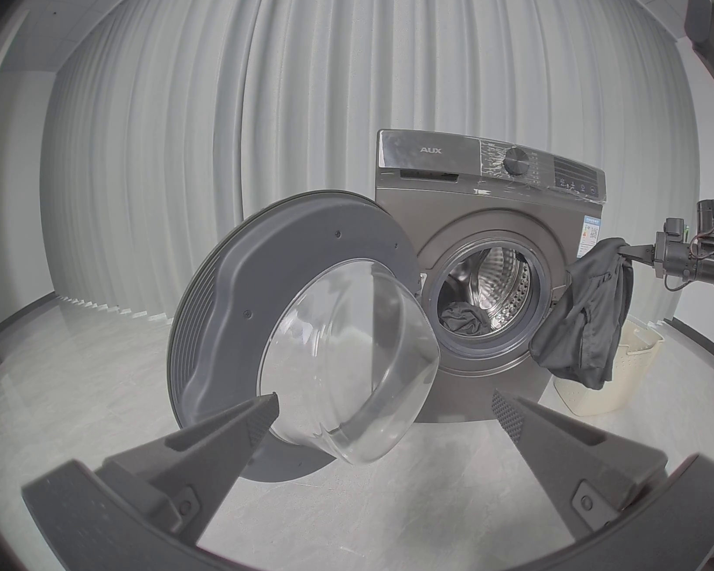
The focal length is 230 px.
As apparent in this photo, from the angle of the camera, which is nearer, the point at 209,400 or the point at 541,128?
the point at 209,400

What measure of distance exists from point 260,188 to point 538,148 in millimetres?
1313

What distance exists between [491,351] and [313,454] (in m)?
0.511

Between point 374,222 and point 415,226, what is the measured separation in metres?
0.198

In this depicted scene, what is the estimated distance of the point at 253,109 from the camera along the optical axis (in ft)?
2.649

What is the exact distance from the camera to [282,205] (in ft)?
0.713

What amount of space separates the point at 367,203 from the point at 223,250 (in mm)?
183

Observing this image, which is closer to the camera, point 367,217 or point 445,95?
point 367,217

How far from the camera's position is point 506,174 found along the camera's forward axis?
383 mm

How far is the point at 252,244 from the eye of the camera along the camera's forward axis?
0.192m

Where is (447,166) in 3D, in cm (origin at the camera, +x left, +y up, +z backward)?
(-17.7, 24.1, -39.9)

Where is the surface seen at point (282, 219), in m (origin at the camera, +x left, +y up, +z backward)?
(0.071, 0.062, -0.207)

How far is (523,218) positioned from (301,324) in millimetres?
511

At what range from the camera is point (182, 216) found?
1018mm

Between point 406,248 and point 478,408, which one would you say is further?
point 478,408

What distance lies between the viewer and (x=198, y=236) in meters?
1.051

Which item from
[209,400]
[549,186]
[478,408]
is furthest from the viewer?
[478,408]

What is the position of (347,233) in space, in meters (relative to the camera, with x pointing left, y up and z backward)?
(0.012, 0.061, -0.266)

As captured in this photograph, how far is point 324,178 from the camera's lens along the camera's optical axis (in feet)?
3.053

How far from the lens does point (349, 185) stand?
3.132ft

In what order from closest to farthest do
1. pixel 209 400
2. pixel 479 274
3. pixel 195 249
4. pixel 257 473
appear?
pixel 209 400 < pixel 257 473 < pixel 479 274 < pixel 195 249

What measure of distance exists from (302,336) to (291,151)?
3.156 feet

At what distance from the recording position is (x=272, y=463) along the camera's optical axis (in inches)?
9.78
